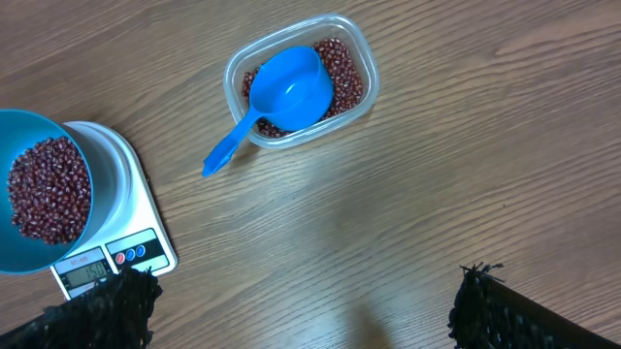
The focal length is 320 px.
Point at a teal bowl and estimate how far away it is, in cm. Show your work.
Pixel: (29, 256)
Edge pixels: (56, 123), (56, 262)
Size in the image = 262 - 123 = 139 px
Actual size ~ 15.5 cm
Distance from the camera = focal length * actual size / size in the image = 320 * 15.5 / 139 = 35.7 cm
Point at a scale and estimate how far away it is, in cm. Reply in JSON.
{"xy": [130, 242], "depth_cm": 39.8}
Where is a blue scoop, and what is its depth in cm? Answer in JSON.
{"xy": [292, 90], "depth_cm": 34.3}
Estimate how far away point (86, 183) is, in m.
0.362
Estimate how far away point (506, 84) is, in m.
0.397
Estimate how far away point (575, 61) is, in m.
0.393
